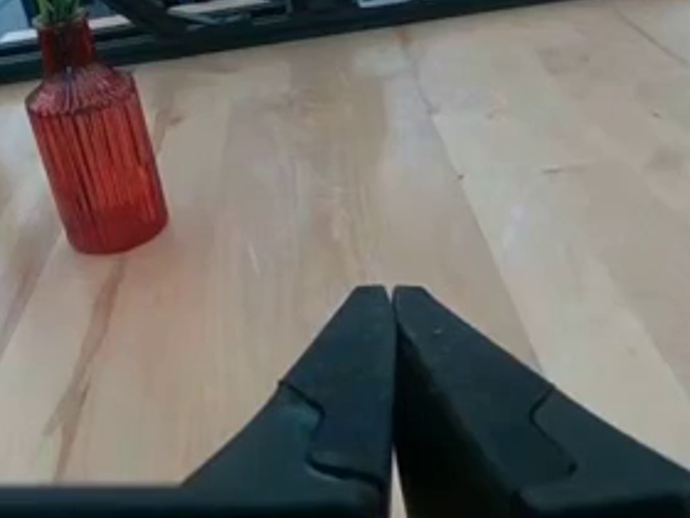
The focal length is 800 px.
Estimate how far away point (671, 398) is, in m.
0.293
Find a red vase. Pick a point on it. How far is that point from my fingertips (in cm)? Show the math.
Where the fingertips would meet: at (389, 314), depth ~ 10.9 cm
Red vase: at (85, 109), depth ~ 40.5 cm
Ahead = object depth - fingertip depth = 40.5 - 10.9 = 29.6 cm
Right of the fingertips ~ -12.7 cm
Down from the fingertips ~ -5.4 cm
Distance = sqrt(ahead**2 + right**2 + down**2) = sqrt(29.6**2 + (-12.7)**2 + (-5.4)**2) = 32.7 cm
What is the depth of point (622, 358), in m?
0.314
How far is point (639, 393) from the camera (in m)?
0.296
